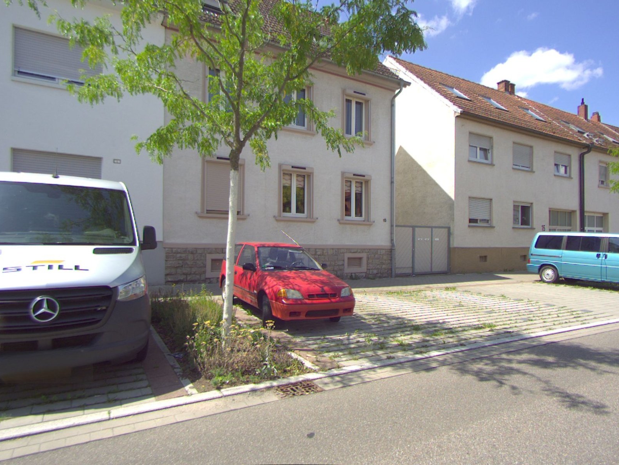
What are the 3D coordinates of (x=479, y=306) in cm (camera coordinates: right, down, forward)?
(368, 153, 834)

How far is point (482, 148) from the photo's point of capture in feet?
62.0

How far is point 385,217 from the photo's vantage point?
49.4 feet

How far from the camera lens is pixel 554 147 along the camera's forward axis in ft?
71.2

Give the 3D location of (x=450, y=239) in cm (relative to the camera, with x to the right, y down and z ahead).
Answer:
(627, 30, 1719)

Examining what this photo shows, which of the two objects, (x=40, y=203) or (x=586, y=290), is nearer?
(x=40, y=203)

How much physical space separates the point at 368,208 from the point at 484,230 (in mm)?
7203

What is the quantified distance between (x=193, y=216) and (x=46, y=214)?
19.2 ft

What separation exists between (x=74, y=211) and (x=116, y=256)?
226 centimetres

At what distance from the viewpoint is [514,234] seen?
1967 centimetres

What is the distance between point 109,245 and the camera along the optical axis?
13.0ft

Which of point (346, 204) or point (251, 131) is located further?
point (346, 204)

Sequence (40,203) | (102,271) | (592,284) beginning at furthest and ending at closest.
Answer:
1. (592,284)
2. (40,203)
3. (102,271)

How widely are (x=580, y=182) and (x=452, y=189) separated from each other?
38.5ft

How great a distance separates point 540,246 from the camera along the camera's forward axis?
48.2ft

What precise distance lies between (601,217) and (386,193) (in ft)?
61.0

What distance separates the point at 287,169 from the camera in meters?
13.1

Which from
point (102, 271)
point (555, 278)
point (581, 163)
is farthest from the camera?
point (581, 163)

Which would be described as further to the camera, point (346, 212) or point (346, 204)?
point (346, 204)

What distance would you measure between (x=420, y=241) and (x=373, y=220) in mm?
2937

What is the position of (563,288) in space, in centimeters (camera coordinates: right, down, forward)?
(768, 164, 1177)

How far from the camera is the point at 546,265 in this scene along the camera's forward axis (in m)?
14.7

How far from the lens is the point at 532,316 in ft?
24.8
